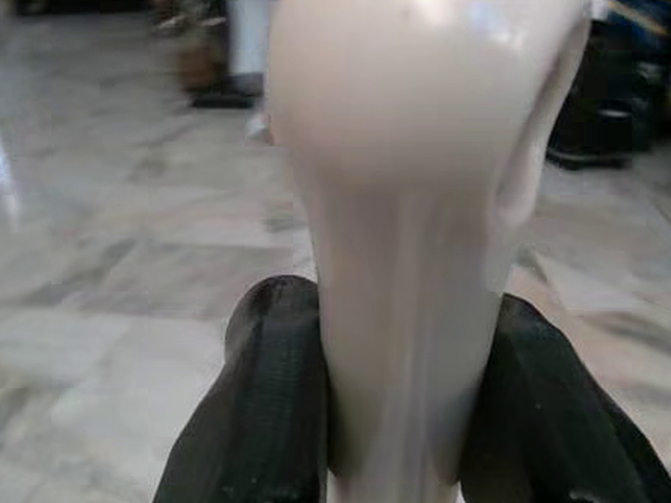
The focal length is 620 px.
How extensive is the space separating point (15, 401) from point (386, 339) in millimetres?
1217

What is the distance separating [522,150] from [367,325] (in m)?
0.02

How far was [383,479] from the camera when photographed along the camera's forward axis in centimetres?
8.1

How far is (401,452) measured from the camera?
76mm

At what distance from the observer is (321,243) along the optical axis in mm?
64

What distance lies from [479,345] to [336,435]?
0.02 m

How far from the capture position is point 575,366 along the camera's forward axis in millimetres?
72

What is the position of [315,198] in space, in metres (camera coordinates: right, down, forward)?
(-0.002, -0.005, 0.061)

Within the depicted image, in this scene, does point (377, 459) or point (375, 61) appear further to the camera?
point (377, 459)

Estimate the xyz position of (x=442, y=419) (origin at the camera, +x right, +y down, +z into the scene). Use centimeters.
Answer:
(1.3, 2.0, 7.3)

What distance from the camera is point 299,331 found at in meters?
0.07

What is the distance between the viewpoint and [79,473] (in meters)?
0.98

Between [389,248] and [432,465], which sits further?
[432,465]

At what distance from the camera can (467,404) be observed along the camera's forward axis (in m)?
0.07

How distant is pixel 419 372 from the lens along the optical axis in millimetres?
67

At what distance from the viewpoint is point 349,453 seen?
3.14 inches

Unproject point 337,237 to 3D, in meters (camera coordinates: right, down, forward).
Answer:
(0.000, -0.001, 0.061)

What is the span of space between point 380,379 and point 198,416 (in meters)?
0.02
